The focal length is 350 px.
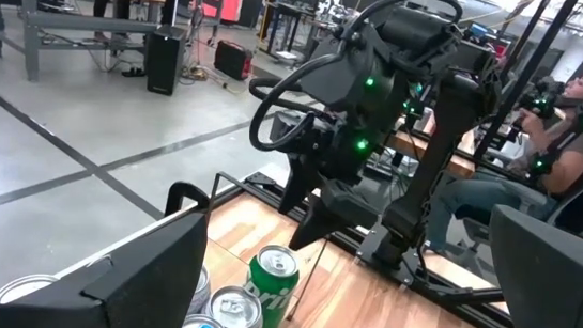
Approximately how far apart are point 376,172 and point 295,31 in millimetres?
3573

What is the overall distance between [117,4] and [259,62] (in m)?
2.19

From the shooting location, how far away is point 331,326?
577 millimetres

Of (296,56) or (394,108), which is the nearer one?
(394,108)

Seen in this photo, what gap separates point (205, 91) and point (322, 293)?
358.5 cm

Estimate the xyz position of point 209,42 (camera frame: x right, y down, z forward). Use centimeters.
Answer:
(-120.8, -178.9, 511.1)

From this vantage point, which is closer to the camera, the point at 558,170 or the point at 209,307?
the point at 209,307

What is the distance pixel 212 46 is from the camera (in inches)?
203.23

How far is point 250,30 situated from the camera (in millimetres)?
5844

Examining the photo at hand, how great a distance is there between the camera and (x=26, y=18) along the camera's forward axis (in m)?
2.68

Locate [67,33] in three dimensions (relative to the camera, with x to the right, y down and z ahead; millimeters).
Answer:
(-2153, -1257, 3341)

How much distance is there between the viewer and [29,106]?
8.355ft

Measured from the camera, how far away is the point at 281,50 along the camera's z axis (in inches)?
222.73

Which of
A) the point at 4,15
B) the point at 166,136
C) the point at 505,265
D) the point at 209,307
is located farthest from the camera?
the point at 4,15

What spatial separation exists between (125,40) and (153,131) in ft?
5.06

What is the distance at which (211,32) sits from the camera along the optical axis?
18.004 ft

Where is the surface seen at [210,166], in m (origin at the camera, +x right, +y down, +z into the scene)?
(-0.603, 0.016, 2.579)

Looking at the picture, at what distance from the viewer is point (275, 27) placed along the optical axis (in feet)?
17.59

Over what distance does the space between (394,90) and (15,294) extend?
39.0 centimetres

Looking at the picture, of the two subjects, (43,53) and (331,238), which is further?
(43,53)

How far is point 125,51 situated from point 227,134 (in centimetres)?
177.9

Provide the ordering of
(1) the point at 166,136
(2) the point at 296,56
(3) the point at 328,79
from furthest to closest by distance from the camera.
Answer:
1. (2) the point at 296,56
2. (1) the point at 166,136
3. (3) the point at 328,79

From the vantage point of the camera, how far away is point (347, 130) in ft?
1.17
